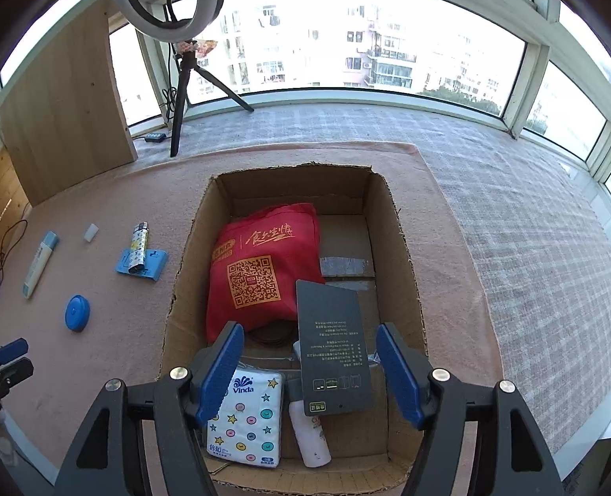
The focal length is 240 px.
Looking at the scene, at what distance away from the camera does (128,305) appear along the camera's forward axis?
220 millimetres

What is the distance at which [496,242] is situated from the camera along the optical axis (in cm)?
25.3

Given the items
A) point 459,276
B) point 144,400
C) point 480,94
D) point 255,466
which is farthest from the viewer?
point 480,94

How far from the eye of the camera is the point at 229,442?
0.123 metres

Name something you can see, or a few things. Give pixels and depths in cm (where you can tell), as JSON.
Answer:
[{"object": "single cardboard box", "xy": [400, 242], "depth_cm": 18.0}, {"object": "flat black card", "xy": [334, 349]}, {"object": "tripod", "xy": [182, 79], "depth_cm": 31.2}]

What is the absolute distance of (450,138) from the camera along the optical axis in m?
0.398

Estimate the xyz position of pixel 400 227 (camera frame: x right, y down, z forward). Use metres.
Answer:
(0.075, -0.017, 0.183)

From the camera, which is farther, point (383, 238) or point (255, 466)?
point (383, 238)

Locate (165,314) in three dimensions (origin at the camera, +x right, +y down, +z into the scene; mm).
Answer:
(-144, 66, 215)

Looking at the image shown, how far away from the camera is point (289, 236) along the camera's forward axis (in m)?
0.192

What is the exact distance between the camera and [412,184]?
30.6 centimetres

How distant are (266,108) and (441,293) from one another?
48.3 centimetres

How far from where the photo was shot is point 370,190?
0.240m

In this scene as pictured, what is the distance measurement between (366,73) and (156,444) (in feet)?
2.339

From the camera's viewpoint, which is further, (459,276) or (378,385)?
(459,276)

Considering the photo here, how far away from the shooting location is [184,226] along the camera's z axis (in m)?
0.279

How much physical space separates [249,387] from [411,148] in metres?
0.396

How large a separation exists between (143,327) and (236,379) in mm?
136
